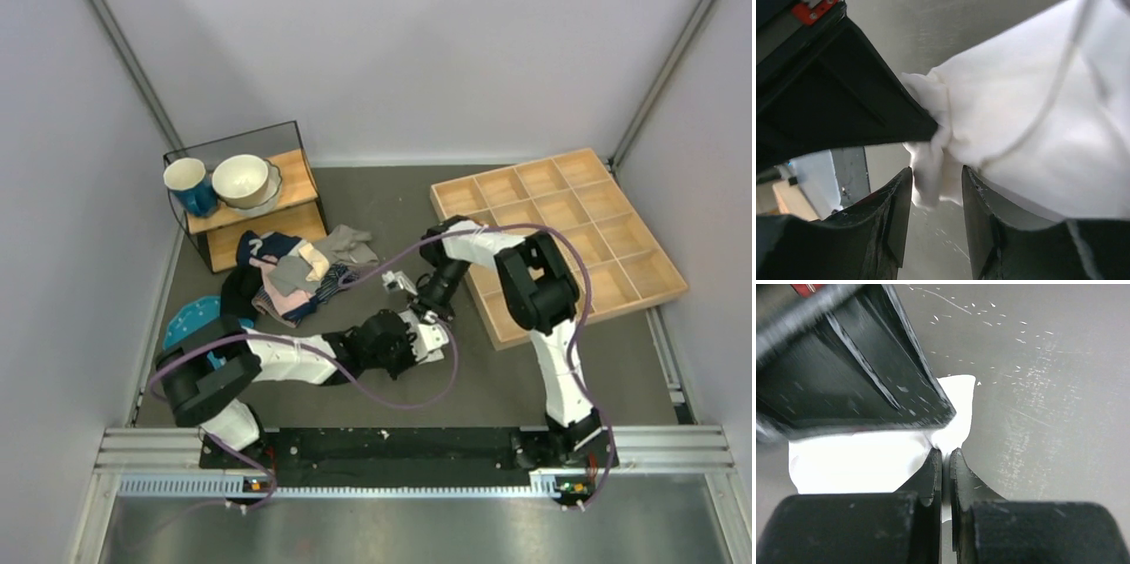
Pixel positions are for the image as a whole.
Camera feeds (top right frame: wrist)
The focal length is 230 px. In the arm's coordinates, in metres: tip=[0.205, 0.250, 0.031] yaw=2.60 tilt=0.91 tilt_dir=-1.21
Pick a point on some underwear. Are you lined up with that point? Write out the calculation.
Underwear: pixel (1036, 128)
Going straight down, the gripper lands at: (936, 173)
Gap right in the image ≈ 0.052 m
Gap up in the image ≈ 0.038 m
Image right, in the arm's axes = (cos(yaw), sin(yaw)) = (cos(2.60), sin(2.60)) = (-0.857, 0.516)
Image up, in the arm's axes = (-sin(yaw), cos(yaw)) = (-0.516, -0.857)
Move = gap right * image right + gap up * image up = 0.052 * (-0.857, 0.516) + 0.038 * (-0.516, -0.857) = (-0.064, -0.006) m
Goal = tip + move = (0.205, 0.250) + (-0.064, -0.006) = (0.141, 0.244) m
Distance to move = sqrt((-0.064)^2 + (-0.006)^2) = 0.064 m
Lined up (within 0.02 m)? 0.064 >= 0.02, so no
